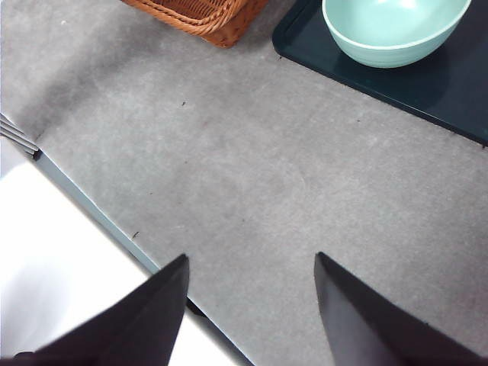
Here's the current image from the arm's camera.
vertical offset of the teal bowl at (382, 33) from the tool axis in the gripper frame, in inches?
3.4 in up
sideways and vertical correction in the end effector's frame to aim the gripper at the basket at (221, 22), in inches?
1.1 in to the left and 3.8 in up
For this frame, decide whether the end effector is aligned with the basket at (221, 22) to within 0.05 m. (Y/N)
N
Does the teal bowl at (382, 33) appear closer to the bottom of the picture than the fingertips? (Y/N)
N
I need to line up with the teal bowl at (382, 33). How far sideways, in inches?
5.2 in to the right
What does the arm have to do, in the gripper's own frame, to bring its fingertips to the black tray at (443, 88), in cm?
17.2 cm to the right, 3.9 cm up and 21.3 cm forward
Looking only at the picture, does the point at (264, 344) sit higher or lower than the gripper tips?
lower
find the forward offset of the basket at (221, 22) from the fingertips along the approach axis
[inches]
10.8 in
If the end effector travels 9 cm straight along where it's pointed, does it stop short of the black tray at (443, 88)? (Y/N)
Y
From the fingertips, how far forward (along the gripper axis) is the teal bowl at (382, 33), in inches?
10.7 in
